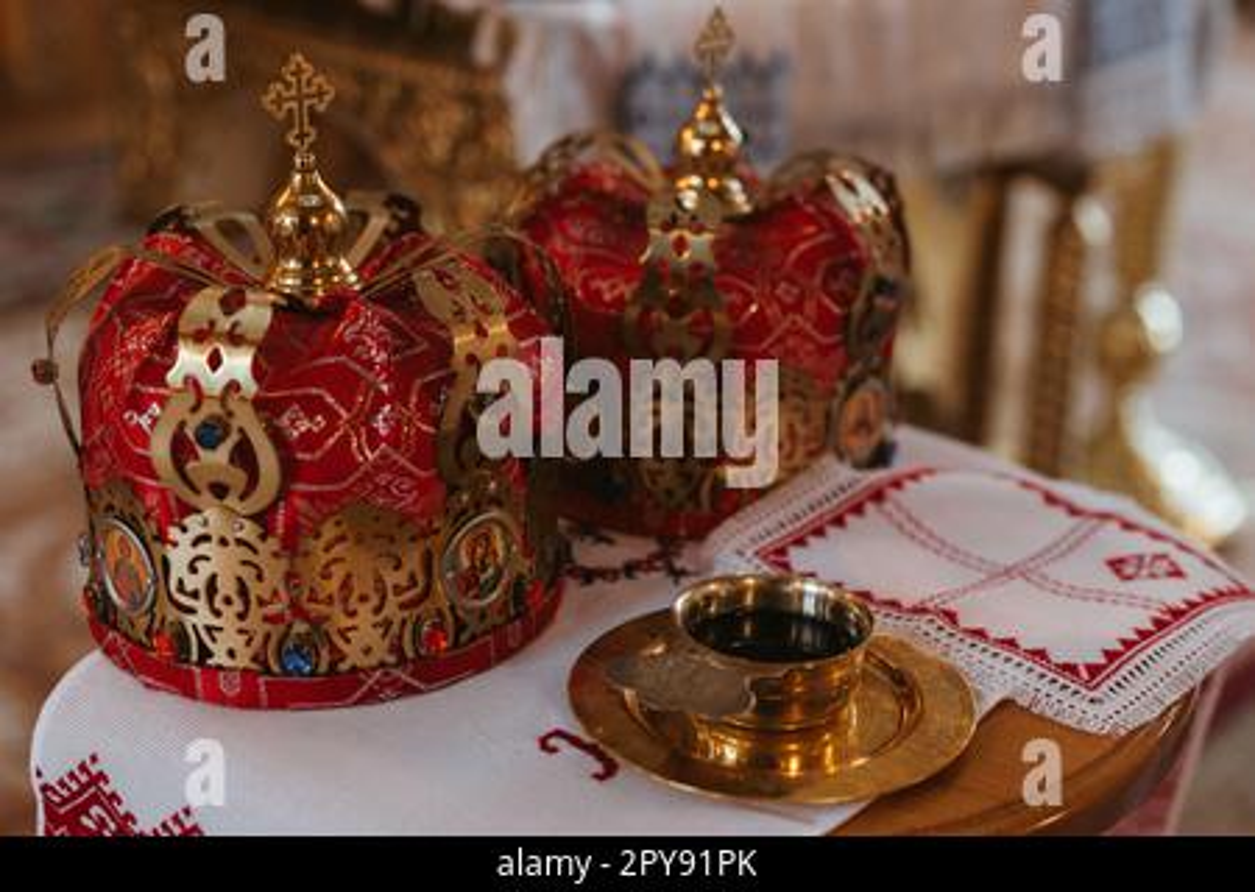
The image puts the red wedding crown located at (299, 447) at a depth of 109 cm.
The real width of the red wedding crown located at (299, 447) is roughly 19 cm.
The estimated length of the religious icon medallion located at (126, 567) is 4 cm.
